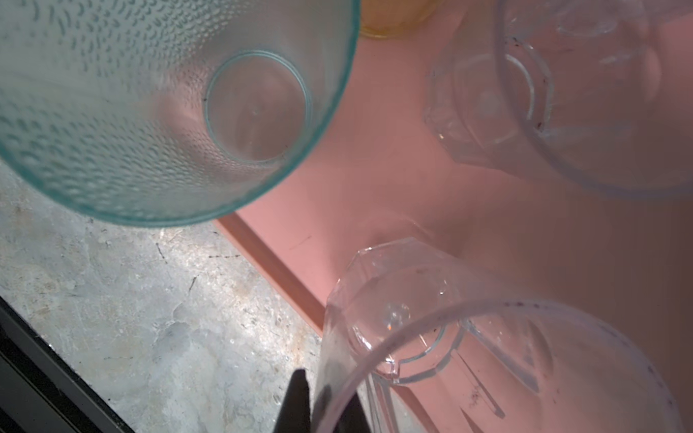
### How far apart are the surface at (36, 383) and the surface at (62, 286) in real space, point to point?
Around 5.5 cm.

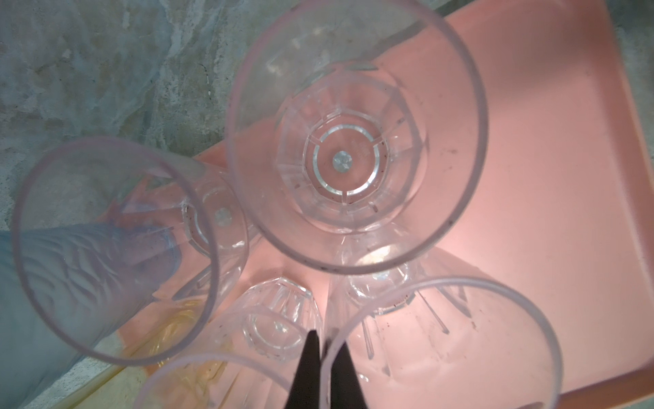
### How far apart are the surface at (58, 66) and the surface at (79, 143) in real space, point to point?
Around 5.5 cm.

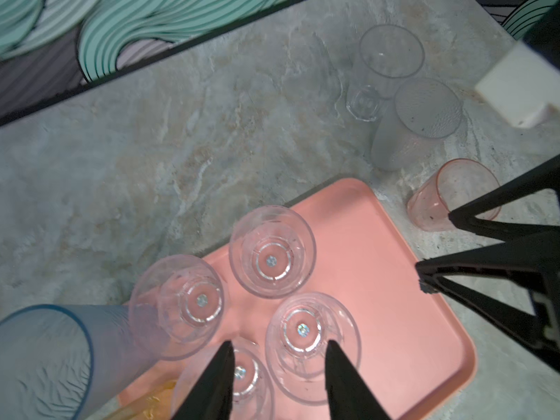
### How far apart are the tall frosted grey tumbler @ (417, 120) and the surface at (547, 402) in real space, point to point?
Around 34.6 cm.

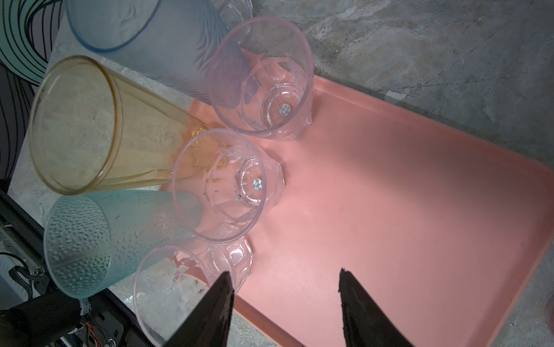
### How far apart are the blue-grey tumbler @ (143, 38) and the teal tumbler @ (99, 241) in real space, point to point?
Around 14.0 cm.

